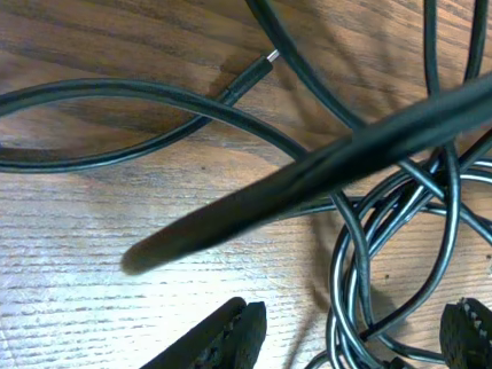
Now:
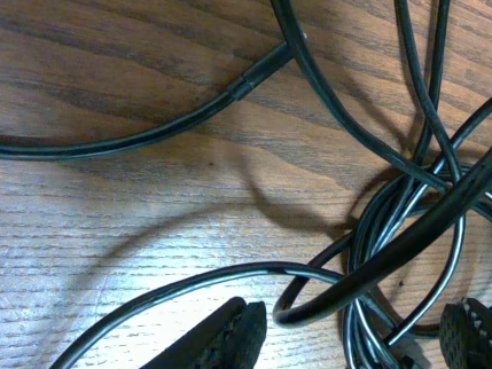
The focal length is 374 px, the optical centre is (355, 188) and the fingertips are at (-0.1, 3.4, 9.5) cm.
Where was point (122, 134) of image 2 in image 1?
[125, 144]
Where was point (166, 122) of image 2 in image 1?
[164, 132]
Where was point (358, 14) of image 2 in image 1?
[333, 28]
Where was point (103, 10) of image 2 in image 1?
[104, 36]
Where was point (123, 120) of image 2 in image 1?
[125, 132]
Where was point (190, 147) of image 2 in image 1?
[184, 153]
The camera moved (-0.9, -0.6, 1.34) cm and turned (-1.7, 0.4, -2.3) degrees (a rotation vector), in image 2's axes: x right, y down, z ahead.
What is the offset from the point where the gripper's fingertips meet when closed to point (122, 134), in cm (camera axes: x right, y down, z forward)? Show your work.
In image 1: (125, 144)
Lens distortion: small, but the shift is too small to rely on once the turn is undone
Estimated depth ≈ 11.5 cm
Right of the camera = (x − centre x) × depth / focal length = (122 − 355) × 11.5 / 374 = -7.2 cm
Down from the camera = (y − centre y) × depth / focal length = (134 − 188) × 11.5 / 374 = -1.7 cm
Offset = (right, down, depth) − fingertips = (-7.2, -1.7, 11.5) − (-0.1, 3.4, 9.5) = (-7.1, -5.1, 2.0) cm
Is that point where the fingertips would close? no
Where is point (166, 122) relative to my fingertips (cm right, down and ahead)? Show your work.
In image 1: (164, 132)
Lens distortion: small
Corrected for the turn = (164, 132) rotated by (1.7, -0.4, 2.3) degrees = (162, 113)
Disparity in y = 113 − 122 = -9 px, too small to triangulate
Estimated depth ≈ 12.0 cm
Right of the camera = (x − centre x) × depth / focal length = (166 − 355) × 12.0 / 374 = -6.1 cm
Down from the camera = (y − centre y) × depth / focal length = (122 − 188) × 12.0 / 374 = -2.1 cm
Offset = (right, down, depth) − fingertips = (-6.1, -2.1, 12.0) − (-0.1, 3.4, 9.5) = (-6.0, -5.5, 2.5) cm
Is that point where the fingertips would close? no
